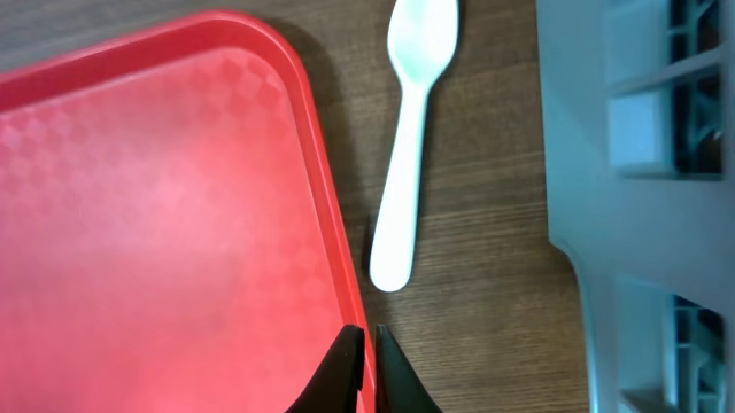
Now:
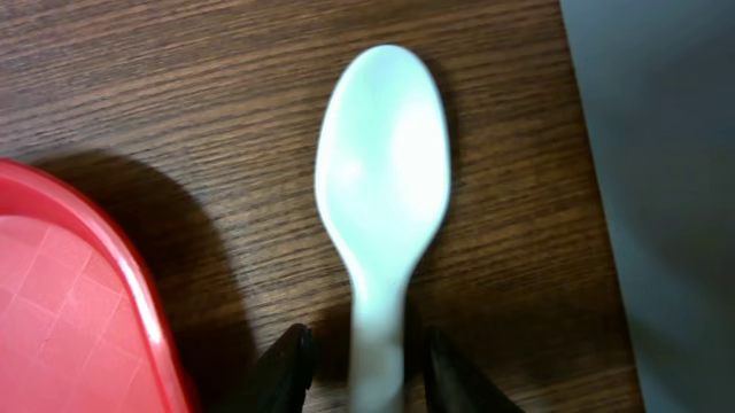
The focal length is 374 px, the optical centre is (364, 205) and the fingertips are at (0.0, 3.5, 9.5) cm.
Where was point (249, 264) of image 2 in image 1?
[348, 84]
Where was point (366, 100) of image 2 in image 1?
out of view
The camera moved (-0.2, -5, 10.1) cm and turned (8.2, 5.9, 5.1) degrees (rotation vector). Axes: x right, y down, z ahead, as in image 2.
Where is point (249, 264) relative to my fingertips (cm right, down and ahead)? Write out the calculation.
Match in image 1: (348, 84)
Lens distortion: small
Without the rotation = (348, 84) rotated by (-8.2, -5.9, -5.1) degrees = (302, 143)
Parallax in y = 143 − 264 = -121 px
Pixels from centre = 143 − 205 = -62 px
Depth = (focal length × move down − pixels from centre × move ahead) / parallax = (374 × (-5) − (-62) × 10.1) / (-121) = (-1870 − (-626.2)) / (-121) = -1243.8 / (-121) = 10.3 cm
Right of the camera = (x − centre x) × depth / focal length = (249 − 364) × 10.3 / 374 = -3.2 cm
Down from the camera = (y − centre y) × depth / focal length = (264 − 205) × 10.3 / 374 = 1.6 cm
From the fingertips = (right, down, depth) − fingertips = (-3.2, 1.6, 10.3) − (0.0, 3.5, 9.5) = (-3.2, -1.9, 0.8) cm
Is that point where the fingertips would close? maybe
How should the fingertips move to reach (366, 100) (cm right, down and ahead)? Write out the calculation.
Match in image 1: out of view, so can't triangulate
Depth ≈ 9.4 cm
Right of the camera = (x − centre x) × depth / focal length = (366 − 364) × 9.4 / 374 = 0.1 cm
Down from the camera = (y − centre y) × depth / focal length = (100 − 205) × 9.4 / 374 = -2.6 cm
From the fingertips = (right, down, depth) − fingertips = (0.1, -2.6, 9.4) − (0.0, 3.5, 9.5) = (0.1, -6.1, -0.1) cm
Is that point where the fingertips would close? no
